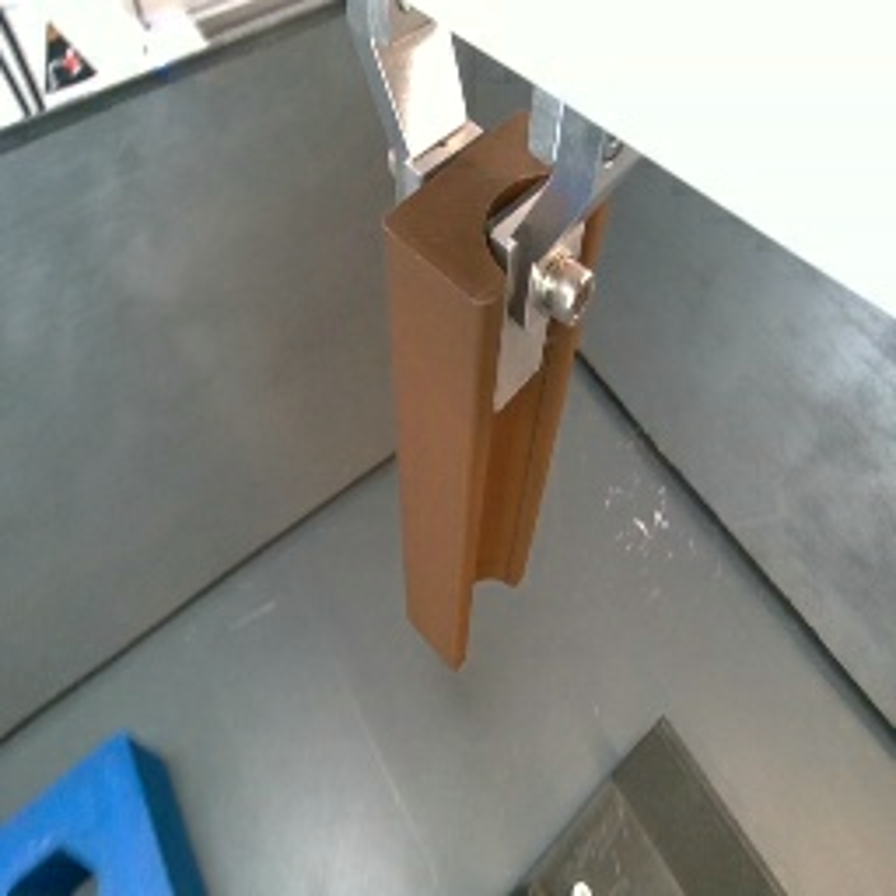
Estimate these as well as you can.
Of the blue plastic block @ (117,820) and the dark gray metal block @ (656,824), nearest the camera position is the blue plastic block.
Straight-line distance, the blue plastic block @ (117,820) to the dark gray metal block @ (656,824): 26.9 cm.
